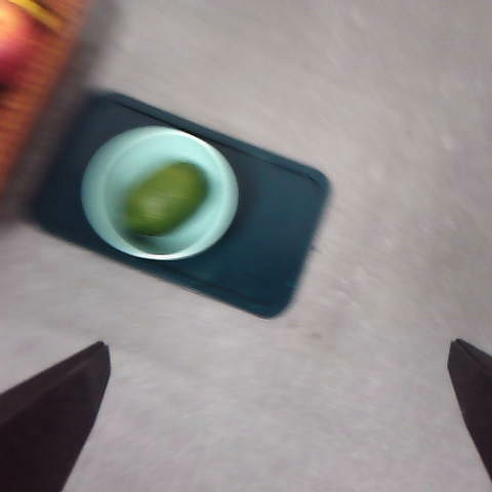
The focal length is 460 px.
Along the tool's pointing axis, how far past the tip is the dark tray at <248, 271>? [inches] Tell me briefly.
Looking down the gripper's axis, the fingertips are behind the dark tray at <248, 271> by 12.0in.
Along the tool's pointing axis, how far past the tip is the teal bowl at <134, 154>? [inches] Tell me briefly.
Looking down the gripper's axis, the fingertips are behind the teal bowl at <134, 154> by 12.4in.
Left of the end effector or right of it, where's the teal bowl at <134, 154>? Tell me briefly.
To bring the tool in line with the teal bowl at <134, 154>, nudge it left.
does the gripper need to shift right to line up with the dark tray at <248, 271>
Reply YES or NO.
NO.
